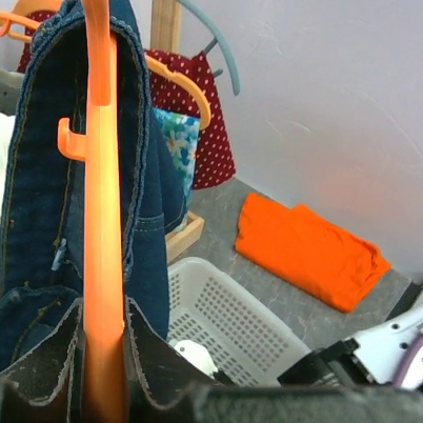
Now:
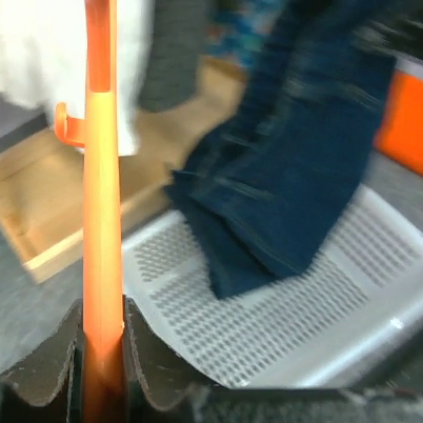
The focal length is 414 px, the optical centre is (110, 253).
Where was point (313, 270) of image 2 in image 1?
hidden
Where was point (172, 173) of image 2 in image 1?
hidden
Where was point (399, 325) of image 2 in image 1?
out of view
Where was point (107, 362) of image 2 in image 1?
moved
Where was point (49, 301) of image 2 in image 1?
out of view
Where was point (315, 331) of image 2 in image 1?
out of view
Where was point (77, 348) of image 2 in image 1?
on the gripper
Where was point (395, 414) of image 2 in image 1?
on the gripper
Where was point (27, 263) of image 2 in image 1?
out of view
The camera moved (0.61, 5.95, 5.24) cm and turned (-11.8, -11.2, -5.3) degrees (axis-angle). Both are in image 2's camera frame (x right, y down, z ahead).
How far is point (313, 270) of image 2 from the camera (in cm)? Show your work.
In image 1: hidden, so can't triangulate
Depth: about 60.1 cm
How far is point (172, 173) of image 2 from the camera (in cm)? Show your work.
In image 1: hidden, so can't triangulate
Depth: about 63.1 cm
